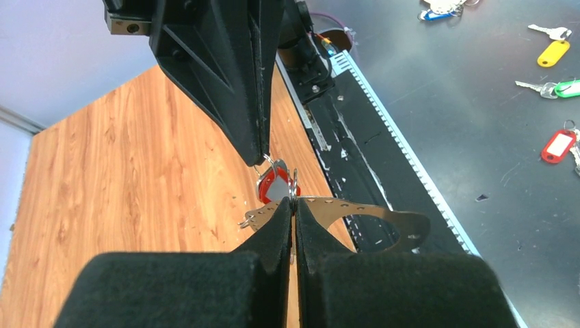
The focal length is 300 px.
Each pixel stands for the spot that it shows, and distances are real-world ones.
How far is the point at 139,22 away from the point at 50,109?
919mm

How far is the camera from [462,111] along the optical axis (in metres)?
0.427

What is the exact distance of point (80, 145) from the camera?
72.1 centimetres

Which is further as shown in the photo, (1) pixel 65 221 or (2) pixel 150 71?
(2) pixel 150 71

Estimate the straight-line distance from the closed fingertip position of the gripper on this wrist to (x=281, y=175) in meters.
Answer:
0.018

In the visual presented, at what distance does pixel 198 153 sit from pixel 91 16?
43.8 centimetres

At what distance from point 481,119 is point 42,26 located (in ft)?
2.969

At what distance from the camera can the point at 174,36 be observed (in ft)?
0.459

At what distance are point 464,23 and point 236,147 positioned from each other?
0.513 m

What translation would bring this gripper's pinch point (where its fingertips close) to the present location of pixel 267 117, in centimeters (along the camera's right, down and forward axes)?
(-1.3, -4.3, -0.5)

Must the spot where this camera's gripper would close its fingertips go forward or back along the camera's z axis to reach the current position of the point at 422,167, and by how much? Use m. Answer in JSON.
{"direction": "forward", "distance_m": 0.264}

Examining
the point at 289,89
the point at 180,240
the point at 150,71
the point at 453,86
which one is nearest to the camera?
the point at 453,86

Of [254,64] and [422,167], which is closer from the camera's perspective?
[254,64]

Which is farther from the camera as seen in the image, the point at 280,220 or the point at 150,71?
the point at 150,71

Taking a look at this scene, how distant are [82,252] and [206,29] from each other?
0.615m

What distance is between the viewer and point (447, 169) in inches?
15.77

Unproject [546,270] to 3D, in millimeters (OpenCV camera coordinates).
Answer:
(276, 113, 320)

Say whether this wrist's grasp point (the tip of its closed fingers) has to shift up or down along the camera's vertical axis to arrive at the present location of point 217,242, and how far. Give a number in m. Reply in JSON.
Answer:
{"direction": "down", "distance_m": 0.103}

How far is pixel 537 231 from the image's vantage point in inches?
13.26

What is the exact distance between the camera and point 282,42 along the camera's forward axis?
479 millimetres

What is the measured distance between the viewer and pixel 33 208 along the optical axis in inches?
26.85

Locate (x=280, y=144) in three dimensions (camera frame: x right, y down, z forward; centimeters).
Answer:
(-2.6, -3.9, 51.6)

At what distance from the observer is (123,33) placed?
14.7 centimetres

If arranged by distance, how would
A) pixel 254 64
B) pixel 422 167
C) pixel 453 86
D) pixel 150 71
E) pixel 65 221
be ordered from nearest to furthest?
pixel 254 64, pixel 422 167, pixel 453 86, pixel 65 221, pixel 150 71

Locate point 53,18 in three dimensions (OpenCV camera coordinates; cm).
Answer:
(-53.9, -33.3, 65.2)

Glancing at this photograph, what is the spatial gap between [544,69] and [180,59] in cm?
49.1

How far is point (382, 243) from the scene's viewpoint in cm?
39.1
